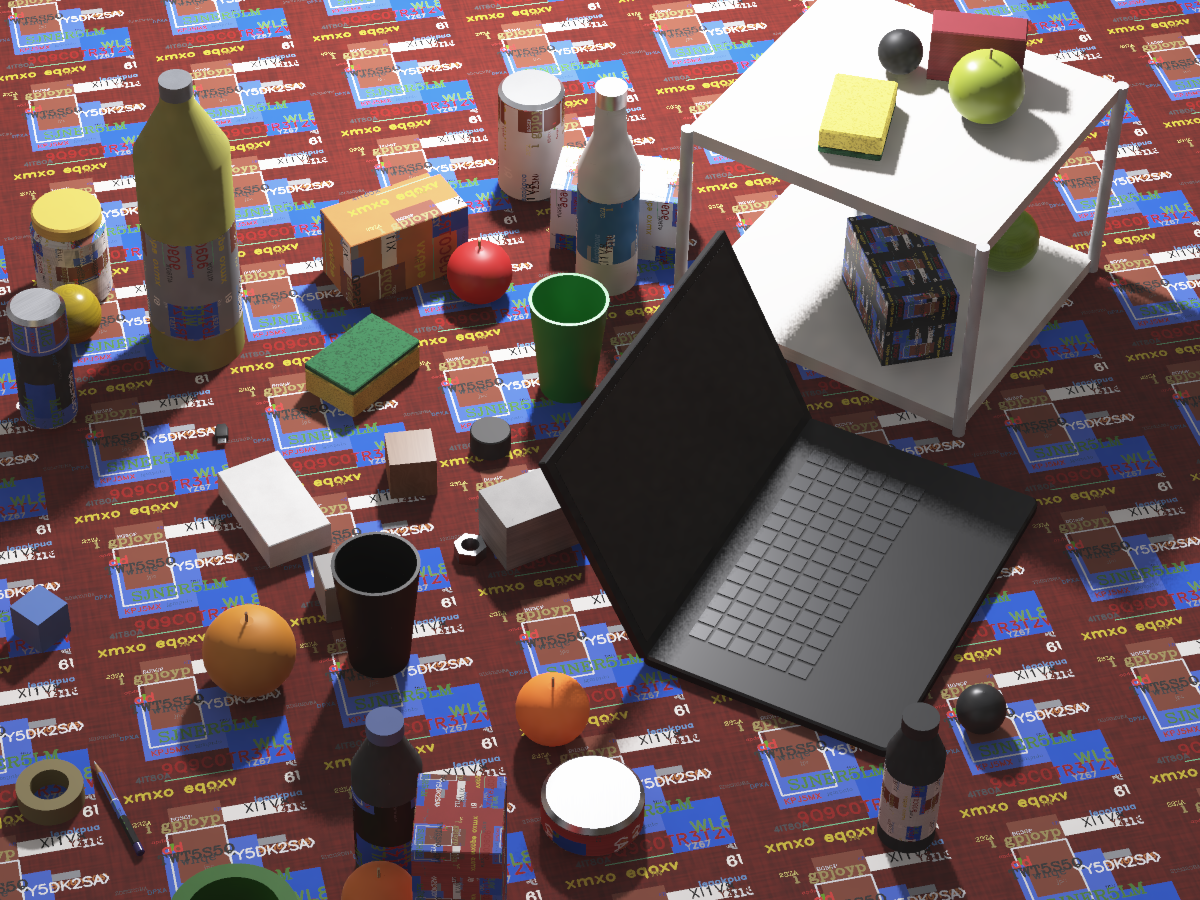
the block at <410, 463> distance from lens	2.85 metres
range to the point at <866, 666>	2.72 metres
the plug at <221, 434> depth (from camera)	2.92 metres
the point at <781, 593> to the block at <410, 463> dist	0.35 metres
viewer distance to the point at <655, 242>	3.11 metres
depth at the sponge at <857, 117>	2.89 metres
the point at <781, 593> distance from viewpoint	2.78 metres
